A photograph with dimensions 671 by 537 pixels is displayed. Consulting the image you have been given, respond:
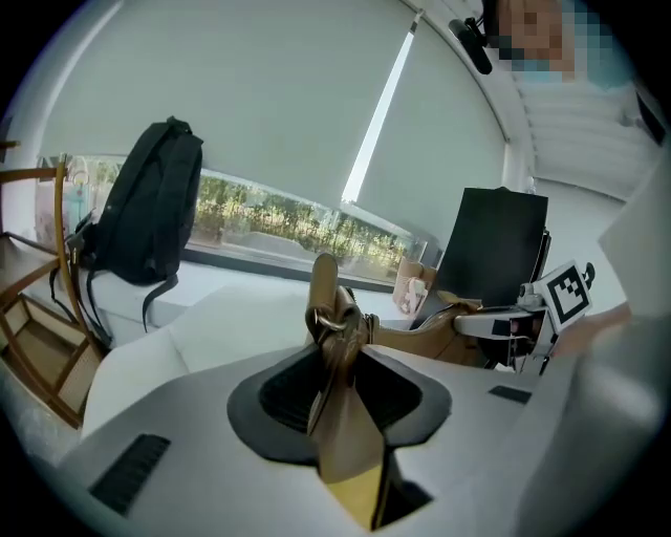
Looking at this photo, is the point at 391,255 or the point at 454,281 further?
the point at 391,255

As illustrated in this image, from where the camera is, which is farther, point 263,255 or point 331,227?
point 331,227

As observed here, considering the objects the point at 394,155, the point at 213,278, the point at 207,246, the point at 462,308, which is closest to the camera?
the point at 462,308

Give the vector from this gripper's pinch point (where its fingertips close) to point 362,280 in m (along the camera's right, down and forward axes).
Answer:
(0.138, 0.023, 0.810)

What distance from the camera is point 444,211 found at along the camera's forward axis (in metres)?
0.880

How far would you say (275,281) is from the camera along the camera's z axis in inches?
25.52

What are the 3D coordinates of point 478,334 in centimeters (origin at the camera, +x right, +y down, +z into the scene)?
(16.9, 8.0, 14.3)

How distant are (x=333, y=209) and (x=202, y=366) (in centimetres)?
67.5

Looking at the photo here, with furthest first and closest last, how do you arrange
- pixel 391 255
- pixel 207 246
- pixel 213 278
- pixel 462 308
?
1. pixel 391 255
2. pixel 207 246
3. pixel 213 278
4. pixel 462 308

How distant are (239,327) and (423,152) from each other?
1049mm

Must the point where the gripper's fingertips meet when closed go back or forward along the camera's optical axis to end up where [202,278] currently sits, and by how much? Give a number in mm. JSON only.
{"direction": "forward", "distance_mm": 346}

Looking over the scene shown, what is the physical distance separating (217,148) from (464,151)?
1451 mm

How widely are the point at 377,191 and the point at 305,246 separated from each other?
1.423ft

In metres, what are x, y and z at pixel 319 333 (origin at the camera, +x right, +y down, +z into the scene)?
(-0.011, 0.041, 0.095)

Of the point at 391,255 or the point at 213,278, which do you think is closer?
the point at 213,278

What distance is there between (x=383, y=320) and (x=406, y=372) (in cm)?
62.2

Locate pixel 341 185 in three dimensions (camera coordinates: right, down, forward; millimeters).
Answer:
(16, -351, 625)

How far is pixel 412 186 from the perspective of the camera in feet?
2.340

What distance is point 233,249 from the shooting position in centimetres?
62.0

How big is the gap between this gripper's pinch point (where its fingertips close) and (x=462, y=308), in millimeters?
166

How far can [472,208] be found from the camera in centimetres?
51.4

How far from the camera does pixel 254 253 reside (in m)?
0.668

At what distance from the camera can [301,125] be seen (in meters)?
0.459

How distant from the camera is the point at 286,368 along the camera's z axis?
2.57 inches

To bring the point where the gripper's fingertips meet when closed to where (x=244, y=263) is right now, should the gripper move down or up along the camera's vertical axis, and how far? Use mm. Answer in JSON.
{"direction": "up", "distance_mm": 69}

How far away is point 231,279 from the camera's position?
52.6 centimetres

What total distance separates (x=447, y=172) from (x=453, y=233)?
525mm
